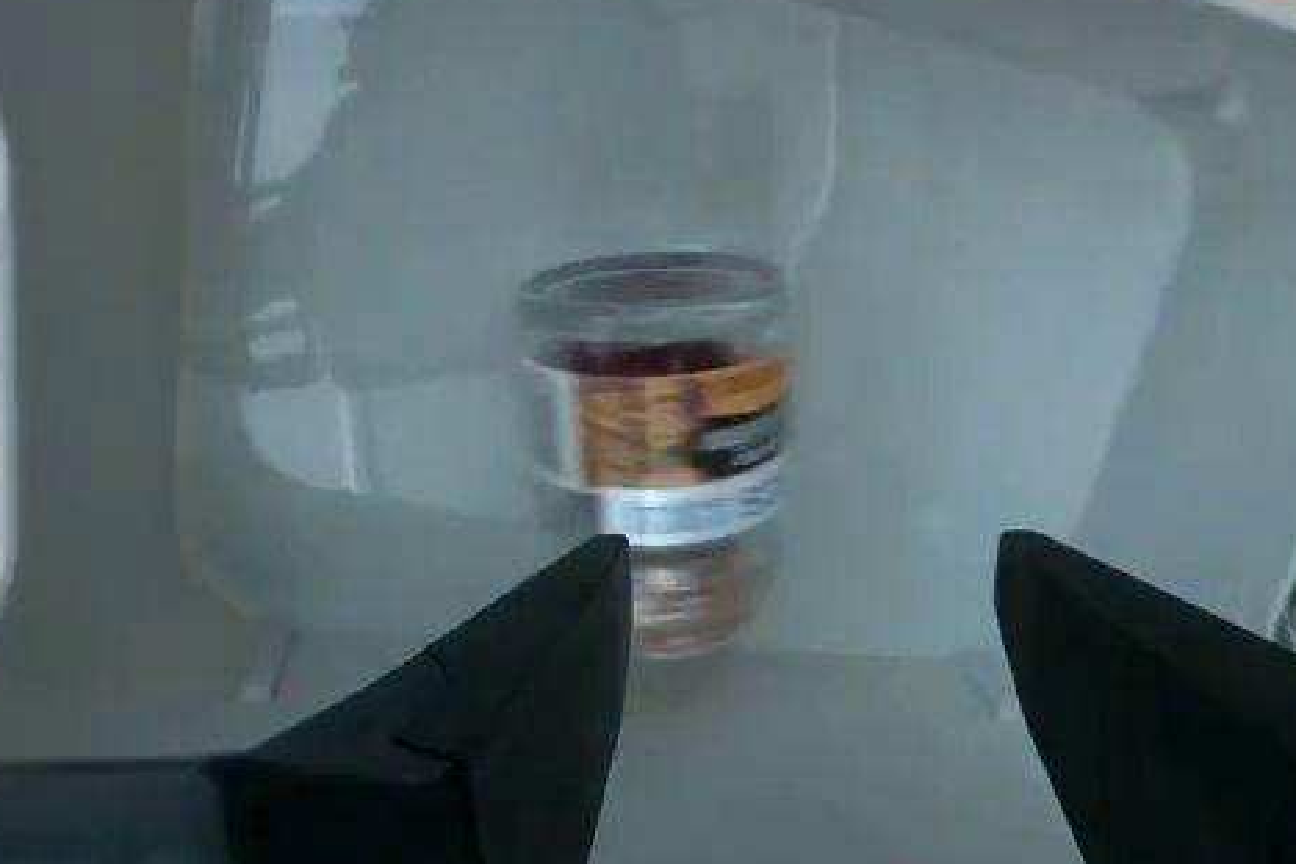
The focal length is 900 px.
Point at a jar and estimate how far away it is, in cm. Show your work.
Location: (652, 372)
Opposite edges: (535, 459), (781, 451)
Span in the image = sqrt((781 - 535)^2 + (459 - 451)^2) = 246 px
Real span: about 4.5 cm
Distance from the camera = focal length * real span / span in the image = 900 * 4.5 / 246 = 16.5 cm
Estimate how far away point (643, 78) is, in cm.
14.9
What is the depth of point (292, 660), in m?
0.16
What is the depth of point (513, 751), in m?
0.07
